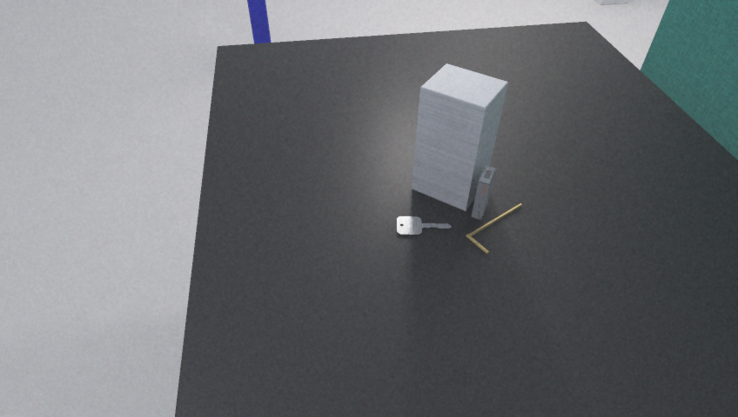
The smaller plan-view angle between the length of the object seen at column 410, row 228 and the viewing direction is 89 degrees.
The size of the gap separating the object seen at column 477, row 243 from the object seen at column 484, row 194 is 0.7 cm.
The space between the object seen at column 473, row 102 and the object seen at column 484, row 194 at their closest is 0.5 cm.
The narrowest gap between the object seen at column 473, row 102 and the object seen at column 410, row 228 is 3.0 cm.
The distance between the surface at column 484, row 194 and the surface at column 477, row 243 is 5.2 cm.
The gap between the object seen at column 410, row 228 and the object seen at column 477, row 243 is 1.9 cm.
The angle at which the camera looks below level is 44 degrees.
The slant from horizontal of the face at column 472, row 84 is 0 degrees.
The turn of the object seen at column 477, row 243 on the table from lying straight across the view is 36 degrees.
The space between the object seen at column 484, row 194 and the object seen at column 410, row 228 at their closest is 2.8 cm.
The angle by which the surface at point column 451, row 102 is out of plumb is 1 degree.
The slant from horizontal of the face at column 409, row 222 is 0 degrees.
